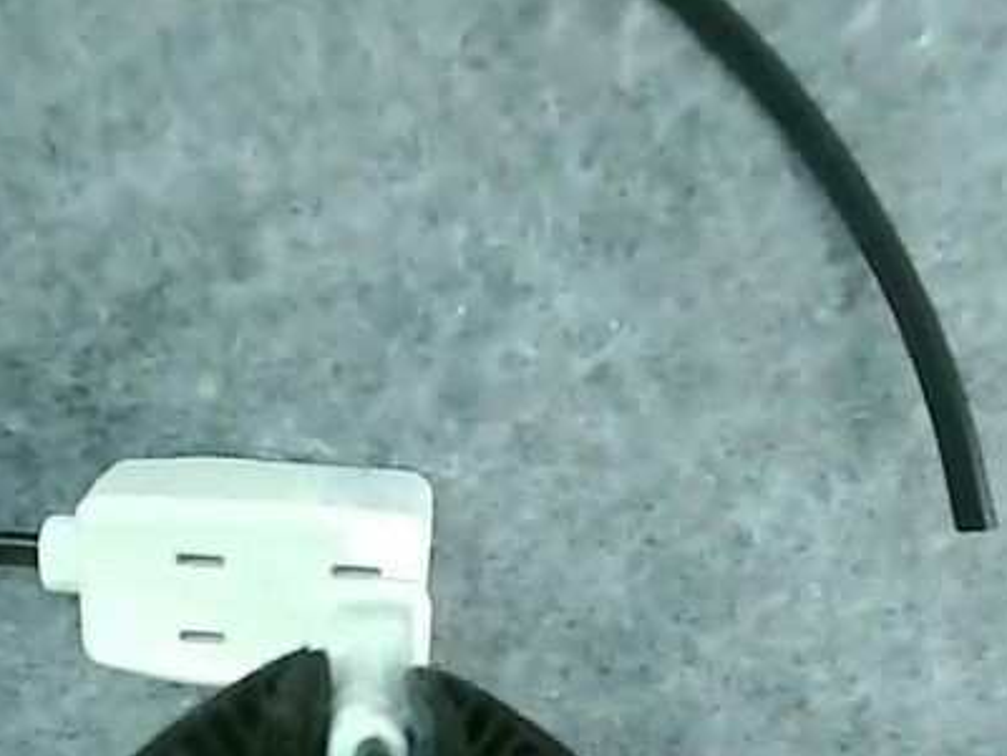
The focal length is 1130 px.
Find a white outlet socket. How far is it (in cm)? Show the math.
Position in the image: (258, 565)
Opposite edges: (39, 570), (429, 570)
Apparent span = 429 − 39 = 390 px
Actual span ≈ 5.6 cm
Distance from the camera = focal length × actual span / apparent span = 1130 × 5.6 / 390 = 16.2 cm
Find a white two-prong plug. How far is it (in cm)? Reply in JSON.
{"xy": [366, 674], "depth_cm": 13.2}
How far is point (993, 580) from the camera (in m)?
0.168
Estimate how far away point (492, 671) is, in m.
0.178
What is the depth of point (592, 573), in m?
0.170
